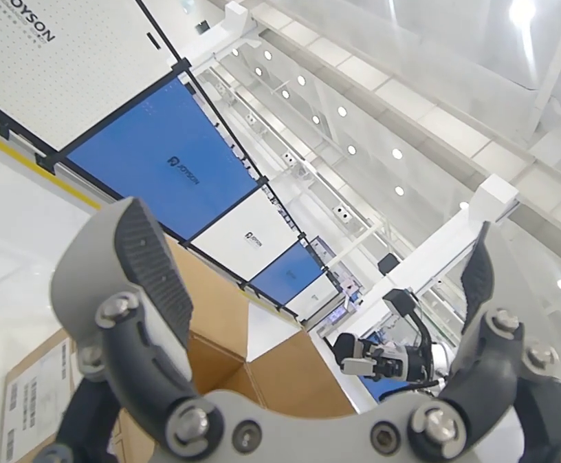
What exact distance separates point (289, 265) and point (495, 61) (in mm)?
7402

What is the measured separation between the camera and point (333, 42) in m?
10.856

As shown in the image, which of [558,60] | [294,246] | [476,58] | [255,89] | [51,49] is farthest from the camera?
[255,89]

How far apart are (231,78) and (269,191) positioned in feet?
39.378

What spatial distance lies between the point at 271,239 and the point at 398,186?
354.52 inches

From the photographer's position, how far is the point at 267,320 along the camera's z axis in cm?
482.3

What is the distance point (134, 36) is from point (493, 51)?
866.8 centimetres

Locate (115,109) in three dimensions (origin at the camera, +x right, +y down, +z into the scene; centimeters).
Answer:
(-113.5, -83.6, 229.3)

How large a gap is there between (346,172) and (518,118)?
6.238 m

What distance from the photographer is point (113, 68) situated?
211.2cm

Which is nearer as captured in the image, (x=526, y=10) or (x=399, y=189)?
(x=526, y=10)

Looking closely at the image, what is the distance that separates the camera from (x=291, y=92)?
13.272 metres

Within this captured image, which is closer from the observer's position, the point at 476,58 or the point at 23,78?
the point at 23,78

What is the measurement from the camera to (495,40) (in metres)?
7.002

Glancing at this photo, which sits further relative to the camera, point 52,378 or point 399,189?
point 399,189

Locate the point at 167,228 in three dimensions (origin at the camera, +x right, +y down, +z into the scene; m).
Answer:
(-1.086, -0.036, 3.290)

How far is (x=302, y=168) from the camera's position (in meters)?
12.540

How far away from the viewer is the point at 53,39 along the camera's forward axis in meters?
1.856

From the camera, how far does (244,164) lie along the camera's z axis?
3.227m

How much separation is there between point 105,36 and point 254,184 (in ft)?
6.039

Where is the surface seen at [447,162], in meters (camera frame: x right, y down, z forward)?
(4.807, -1.964, 8.899)

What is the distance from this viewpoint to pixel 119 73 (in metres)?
2.148

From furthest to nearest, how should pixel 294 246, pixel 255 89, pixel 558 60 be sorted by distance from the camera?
1. pixel 255 89
2. pixel 558 60
3. pixel 294 246
